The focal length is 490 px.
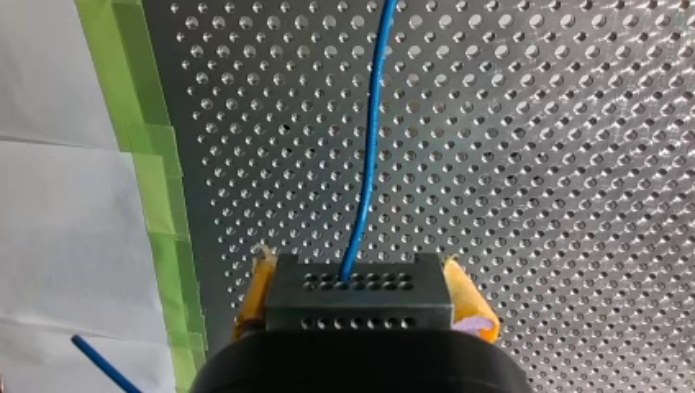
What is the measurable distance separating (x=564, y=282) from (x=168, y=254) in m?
0.369

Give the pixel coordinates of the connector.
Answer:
(359, 292)

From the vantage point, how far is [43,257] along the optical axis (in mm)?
509

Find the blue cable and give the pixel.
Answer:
(372, 140)

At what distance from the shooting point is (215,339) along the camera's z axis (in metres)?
0.528

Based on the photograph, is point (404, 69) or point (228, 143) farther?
point (228, 143)

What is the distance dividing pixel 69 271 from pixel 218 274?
165 millimetres

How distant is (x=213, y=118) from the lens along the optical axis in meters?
0.394

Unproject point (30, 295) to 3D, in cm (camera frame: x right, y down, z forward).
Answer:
(-35.4, 9.4, 54.8)

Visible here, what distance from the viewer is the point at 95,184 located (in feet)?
1.452

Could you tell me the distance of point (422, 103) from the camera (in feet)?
1.212

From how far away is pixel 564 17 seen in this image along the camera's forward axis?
329 mm

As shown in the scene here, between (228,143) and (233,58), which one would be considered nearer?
(233,58)

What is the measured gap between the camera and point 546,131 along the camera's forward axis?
0.373 metres

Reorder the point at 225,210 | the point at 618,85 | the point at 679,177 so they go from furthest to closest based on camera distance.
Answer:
the point at 225,210
the point at 679,177
the point at 618,85

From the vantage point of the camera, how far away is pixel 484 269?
1.466ft

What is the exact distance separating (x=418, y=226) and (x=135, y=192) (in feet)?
0.830

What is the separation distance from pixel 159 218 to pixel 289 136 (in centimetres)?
15.3

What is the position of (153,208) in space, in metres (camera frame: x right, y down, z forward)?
(-0.177, -0.001, 0.447)
